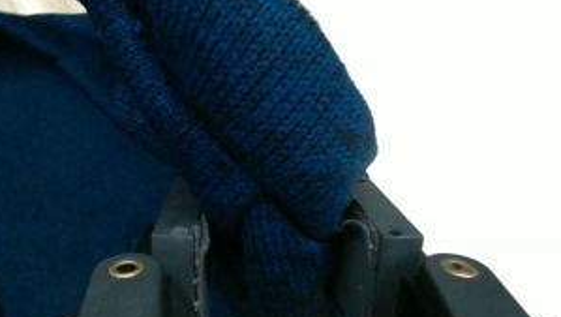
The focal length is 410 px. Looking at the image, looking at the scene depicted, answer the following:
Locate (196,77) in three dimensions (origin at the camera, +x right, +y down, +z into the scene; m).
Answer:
(-0.016, -0.015, 0.075)

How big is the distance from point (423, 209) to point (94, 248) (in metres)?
0.160

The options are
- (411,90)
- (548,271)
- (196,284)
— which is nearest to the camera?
(196,284)

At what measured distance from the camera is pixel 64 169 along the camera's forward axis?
17.6cm

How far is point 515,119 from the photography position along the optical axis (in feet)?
0.885

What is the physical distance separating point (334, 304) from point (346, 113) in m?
0.044

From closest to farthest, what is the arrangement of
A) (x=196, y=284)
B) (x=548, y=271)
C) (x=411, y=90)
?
(x=196, y=284)
(x=548, y=271)
(x=411, y=90)

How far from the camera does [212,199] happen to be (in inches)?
3.22

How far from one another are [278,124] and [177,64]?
0.022 metres

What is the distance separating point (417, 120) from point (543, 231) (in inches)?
3.42

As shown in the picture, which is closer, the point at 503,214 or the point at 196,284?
the point at 196,284

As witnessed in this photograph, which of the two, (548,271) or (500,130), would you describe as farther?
(500,130)

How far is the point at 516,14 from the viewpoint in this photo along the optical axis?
32.9cm

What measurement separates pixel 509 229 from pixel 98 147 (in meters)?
0.213

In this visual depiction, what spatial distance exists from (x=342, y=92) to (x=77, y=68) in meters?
0.159

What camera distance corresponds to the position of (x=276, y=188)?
79mm

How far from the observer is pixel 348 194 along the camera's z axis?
8.4 centimetres

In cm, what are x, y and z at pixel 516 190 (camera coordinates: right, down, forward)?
(13.0, 1.8, 24.0)

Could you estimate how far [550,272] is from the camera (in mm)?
218

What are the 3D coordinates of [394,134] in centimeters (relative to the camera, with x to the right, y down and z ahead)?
(6.3, -1.3, 23.8)

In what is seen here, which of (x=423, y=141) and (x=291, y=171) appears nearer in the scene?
(x=291, y=171)

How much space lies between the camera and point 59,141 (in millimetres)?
181

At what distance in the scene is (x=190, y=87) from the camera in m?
0.076
